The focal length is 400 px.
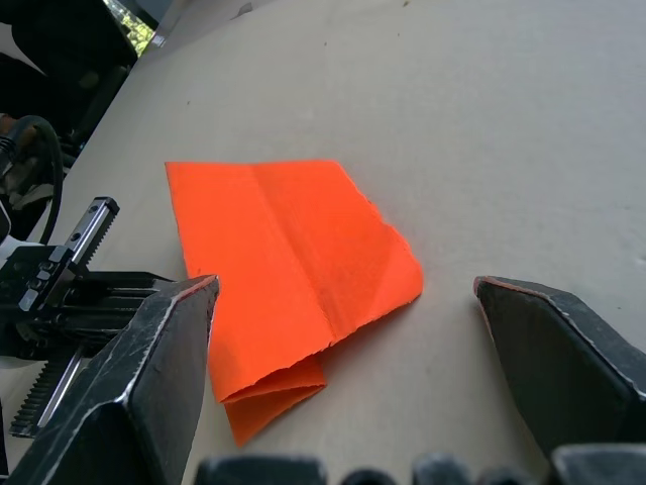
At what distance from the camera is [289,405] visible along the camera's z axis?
0.405 ft

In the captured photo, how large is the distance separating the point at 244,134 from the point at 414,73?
0.379 feet

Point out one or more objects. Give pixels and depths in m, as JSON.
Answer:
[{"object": "paper", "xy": [293, 264], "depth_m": 0.133}]

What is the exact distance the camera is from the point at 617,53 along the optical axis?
0.119 metres

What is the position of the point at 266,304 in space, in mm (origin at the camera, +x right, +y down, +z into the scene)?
(-17, 20, 122)

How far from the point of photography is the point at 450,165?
139 mm

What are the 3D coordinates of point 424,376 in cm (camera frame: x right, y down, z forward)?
(2.8, 3.7, 10.8)

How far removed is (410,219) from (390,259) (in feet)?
0.065

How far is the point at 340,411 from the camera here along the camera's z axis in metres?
0.118

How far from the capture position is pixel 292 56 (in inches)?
10.15

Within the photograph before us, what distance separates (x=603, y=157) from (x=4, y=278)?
23.3 cm

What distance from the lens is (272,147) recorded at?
0.726ft

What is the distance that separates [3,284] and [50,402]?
0.056 metres

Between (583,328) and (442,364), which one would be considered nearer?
(583,328)

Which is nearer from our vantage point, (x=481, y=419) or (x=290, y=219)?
(x=481, y=419)

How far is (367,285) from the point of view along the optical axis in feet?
0.392

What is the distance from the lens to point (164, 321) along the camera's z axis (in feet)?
0.232

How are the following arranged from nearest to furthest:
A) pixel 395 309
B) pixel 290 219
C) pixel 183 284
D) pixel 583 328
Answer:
pixel 583 328 → pixel 183 284 → pixel 395 309 → pixel 290 219
